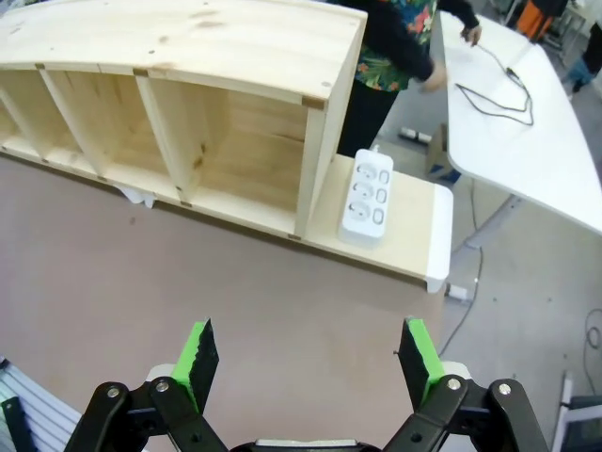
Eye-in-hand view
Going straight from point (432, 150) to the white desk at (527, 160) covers 1092 mm.
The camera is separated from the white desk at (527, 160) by 789 mm.
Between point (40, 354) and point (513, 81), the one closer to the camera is point (40, 354).
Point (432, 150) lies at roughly 1836 mm from the camera.
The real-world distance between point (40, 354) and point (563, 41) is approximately 5784 mm.
